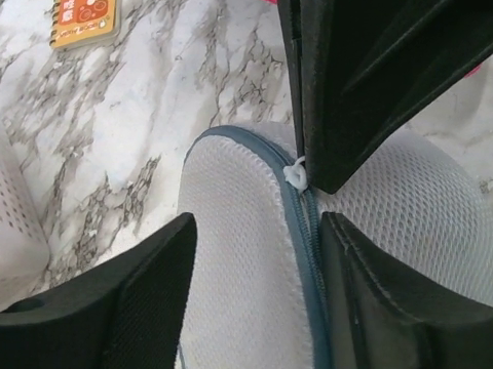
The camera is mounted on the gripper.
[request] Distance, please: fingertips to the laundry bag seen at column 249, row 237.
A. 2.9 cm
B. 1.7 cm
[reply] A
